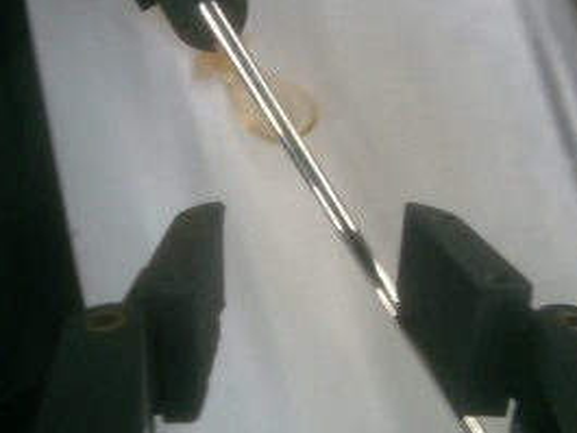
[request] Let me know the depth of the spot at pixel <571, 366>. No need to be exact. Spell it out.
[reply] six centimetres
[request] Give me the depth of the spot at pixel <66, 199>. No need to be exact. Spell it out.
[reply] twenty centimetres
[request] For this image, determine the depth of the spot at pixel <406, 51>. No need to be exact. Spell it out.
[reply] twenty-two centimetres
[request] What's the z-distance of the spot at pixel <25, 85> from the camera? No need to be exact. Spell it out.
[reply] twenty-five centimetres
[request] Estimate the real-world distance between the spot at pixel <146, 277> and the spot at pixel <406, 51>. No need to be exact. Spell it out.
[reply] eighteen centimetres
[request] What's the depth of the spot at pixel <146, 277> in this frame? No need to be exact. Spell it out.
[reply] eight centimetres
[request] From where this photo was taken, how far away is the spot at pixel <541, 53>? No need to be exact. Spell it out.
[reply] twenty-two centimetres
